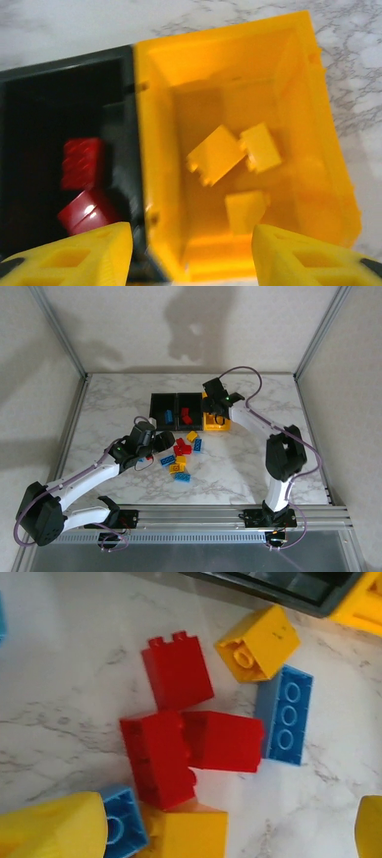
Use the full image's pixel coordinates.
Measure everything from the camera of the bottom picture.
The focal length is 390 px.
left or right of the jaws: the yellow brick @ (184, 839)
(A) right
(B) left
B

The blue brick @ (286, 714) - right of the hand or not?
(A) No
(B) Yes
B

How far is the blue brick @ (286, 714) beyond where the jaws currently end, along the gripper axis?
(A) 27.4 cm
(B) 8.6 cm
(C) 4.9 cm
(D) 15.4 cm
D

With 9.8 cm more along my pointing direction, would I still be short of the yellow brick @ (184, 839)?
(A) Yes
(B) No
B

